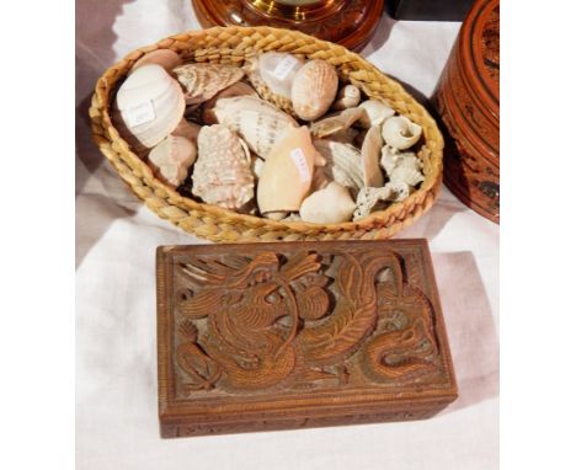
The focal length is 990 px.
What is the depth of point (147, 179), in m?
0.68
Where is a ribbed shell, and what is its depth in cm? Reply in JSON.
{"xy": [222, 169], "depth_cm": 69.5}
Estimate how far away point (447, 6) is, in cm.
84.9
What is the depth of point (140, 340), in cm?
69.9
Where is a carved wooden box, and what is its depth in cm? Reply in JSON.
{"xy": [299, 336], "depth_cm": 63.0}
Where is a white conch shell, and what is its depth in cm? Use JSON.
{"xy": [287, 172], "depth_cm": 69.0}
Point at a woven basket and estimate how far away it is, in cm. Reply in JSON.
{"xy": [250, 224], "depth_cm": 67.1}
